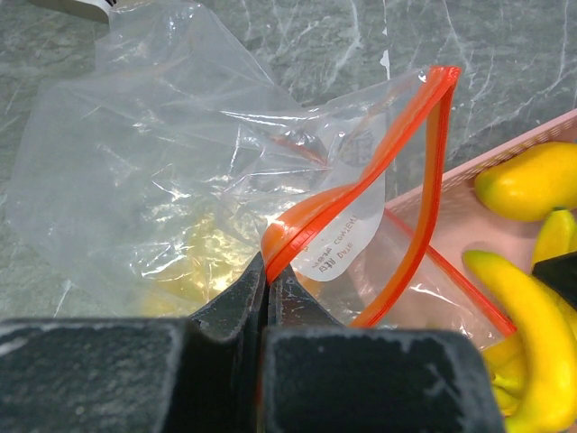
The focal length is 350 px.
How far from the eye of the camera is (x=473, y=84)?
38.7cm

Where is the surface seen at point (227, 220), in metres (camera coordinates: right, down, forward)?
(-0.058, 0.002, 0.344)

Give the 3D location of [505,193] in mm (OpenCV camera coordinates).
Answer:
(197, -23, 316)

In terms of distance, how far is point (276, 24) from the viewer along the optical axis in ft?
1.30

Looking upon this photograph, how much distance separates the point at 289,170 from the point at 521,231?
0.24 meters

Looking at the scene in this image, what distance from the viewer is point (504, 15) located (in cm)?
40.6

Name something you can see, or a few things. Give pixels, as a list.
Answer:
- clear zip-top bag (171,170)

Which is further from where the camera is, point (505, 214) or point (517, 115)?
point (517, 115)

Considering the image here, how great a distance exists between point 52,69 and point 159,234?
0.22 m

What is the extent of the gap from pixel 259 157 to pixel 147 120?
126 millimetres

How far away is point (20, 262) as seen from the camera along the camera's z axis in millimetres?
337

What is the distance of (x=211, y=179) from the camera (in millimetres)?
357

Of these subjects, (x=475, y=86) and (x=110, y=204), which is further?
(x=475, y=86)

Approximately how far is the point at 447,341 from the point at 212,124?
0.37 meters

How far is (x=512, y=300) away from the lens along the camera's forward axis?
286 mm

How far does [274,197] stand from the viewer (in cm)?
34.7

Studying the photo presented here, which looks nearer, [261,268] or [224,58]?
[261,268]

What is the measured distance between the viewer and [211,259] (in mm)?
334
